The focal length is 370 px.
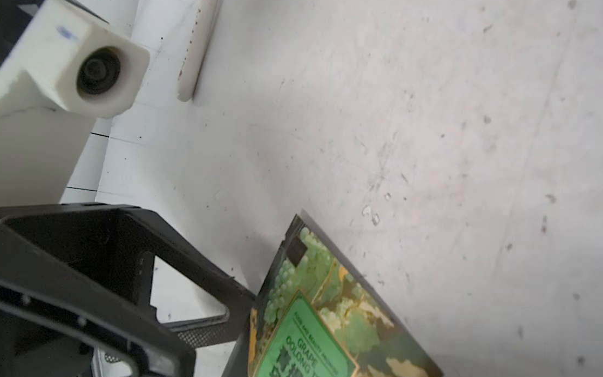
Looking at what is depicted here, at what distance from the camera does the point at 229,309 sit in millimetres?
159

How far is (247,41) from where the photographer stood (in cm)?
21.8

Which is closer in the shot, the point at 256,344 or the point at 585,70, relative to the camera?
the point at 585,70

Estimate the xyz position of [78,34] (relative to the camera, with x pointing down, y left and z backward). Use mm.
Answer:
(-46, 70, -131)

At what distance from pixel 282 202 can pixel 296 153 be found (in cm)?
2.0

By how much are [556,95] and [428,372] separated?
0.230ft

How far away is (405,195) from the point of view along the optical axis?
105 millimetres

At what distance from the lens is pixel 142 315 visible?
4.54 inches

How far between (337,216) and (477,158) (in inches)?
2.16

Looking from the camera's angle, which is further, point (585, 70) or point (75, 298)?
point (75, 298)

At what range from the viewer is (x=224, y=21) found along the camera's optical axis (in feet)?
0.844

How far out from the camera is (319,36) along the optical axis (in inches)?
6.10

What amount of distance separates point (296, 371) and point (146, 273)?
7.8 cm

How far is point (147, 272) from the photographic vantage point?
0.166 meters

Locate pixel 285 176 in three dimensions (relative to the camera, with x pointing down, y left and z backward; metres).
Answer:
(-0.005, 0.006, -0.159)

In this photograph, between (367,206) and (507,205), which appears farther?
(367,206)

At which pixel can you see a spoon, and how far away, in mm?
[200,35], 272 mm

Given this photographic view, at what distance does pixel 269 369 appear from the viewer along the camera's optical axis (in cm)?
14.2
